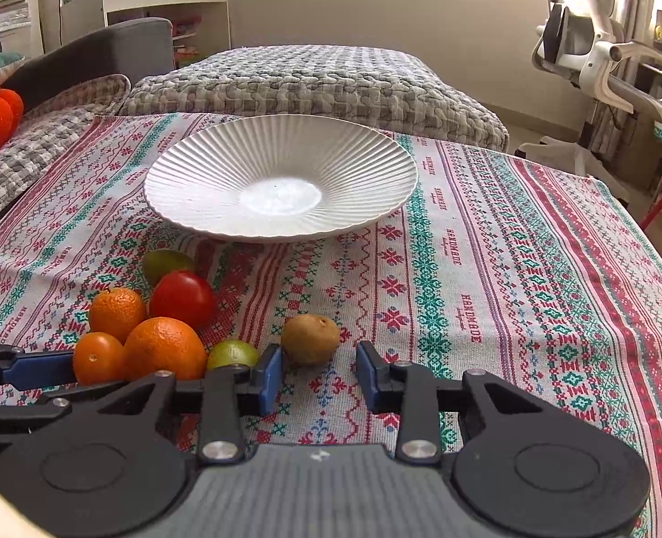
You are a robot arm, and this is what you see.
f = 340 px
nearer to lens (the kiwi at (310, 339) / the point at (553, 212)): the kiwi at (310, 339)
camera-to-white ribbed plate at (176, 168) distance: 24.8 centimeters
the point at (301, 9) depth (from camera): 143.7 centimeters
